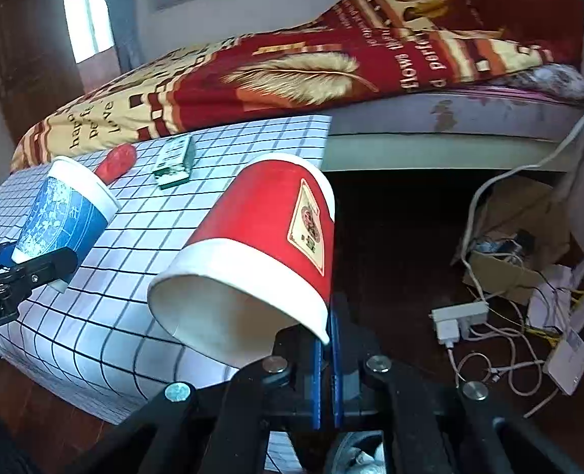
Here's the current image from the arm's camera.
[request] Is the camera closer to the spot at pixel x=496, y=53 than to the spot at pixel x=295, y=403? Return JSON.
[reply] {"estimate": false}
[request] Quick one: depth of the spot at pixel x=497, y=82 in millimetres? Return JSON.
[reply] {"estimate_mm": 527}
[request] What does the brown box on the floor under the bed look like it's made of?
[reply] It looks like it's made of cardboard.
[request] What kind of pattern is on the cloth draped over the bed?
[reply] It has ornate gold swirls and leafy shapes on a dark red background.
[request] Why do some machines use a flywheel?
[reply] A flywheel stores rotational energy and helps keep the machine's speed steady.
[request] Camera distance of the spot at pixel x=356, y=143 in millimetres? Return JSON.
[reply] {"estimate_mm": 685}
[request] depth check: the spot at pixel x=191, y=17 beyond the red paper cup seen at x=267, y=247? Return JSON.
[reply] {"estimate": true}
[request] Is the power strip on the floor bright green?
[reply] No, it's white.
